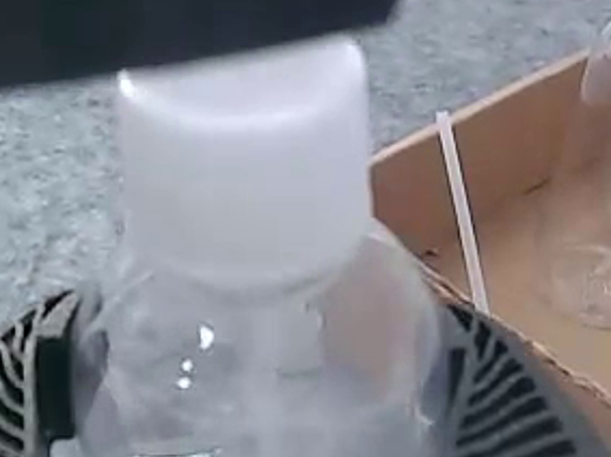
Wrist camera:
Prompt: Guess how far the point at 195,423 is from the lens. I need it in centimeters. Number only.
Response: 9.6

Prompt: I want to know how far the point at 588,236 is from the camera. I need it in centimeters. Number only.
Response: 33.6

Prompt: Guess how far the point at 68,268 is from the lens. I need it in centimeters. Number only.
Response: 30.1

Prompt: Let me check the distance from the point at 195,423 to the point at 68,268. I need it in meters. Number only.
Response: 0.215

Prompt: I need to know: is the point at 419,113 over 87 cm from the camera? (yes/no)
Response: No

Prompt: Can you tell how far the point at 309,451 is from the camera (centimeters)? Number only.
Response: 9.6

